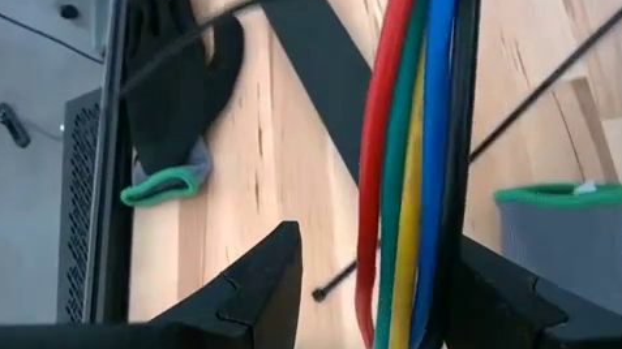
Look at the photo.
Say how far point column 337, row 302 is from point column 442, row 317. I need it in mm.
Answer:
197 mm
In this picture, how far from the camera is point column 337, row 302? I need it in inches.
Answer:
11.0 in
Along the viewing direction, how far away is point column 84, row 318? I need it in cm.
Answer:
33.5 cm
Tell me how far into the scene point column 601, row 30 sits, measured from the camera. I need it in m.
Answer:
0.258 m
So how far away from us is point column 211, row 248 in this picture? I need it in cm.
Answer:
32.6 cm
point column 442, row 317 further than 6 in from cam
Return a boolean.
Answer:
False
